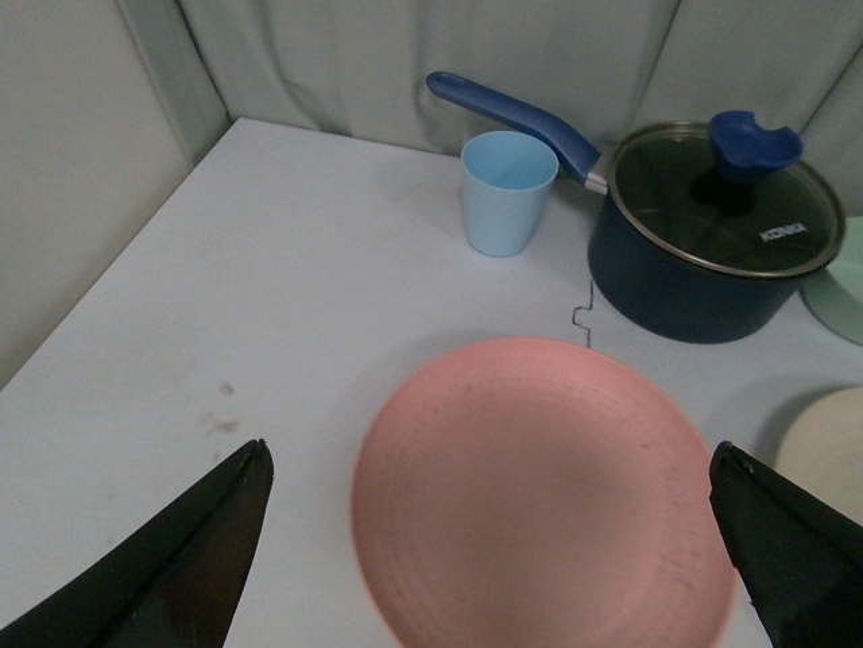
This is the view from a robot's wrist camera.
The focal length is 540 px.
| the flat pink plate near (540,501) offset from the gripper tips along pointing direction (centimeters) | 17 |
| Vertical TCP aim correction toward the flat pink plate near (540,501) (wrist cam) | down |
| the flat pink plate near (540,501) L-R distance from jaws (centimeters; positive means right) | 6 |
